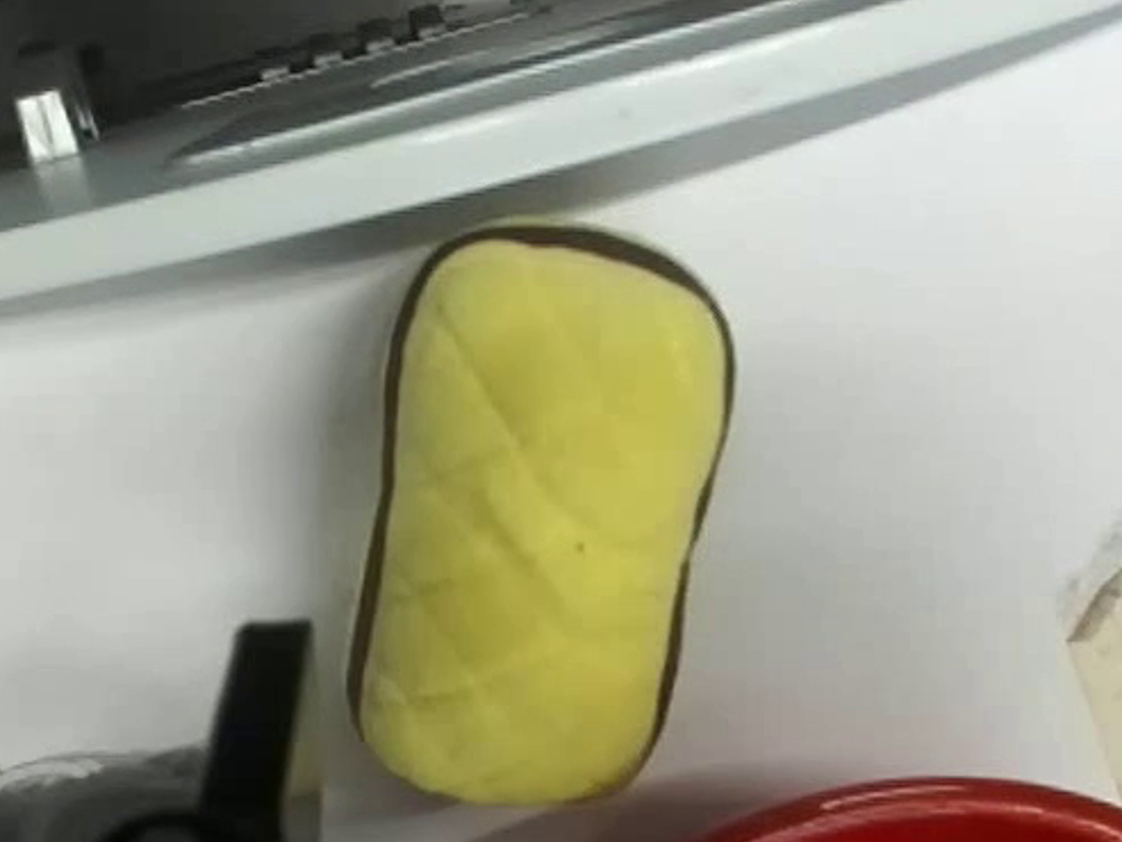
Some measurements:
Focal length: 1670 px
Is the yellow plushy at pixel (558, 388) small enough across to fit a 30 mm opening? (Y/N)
N
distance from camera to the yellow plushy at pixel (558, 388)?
about 232 mm
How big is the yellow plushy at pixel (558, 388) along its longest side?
about 86 mm
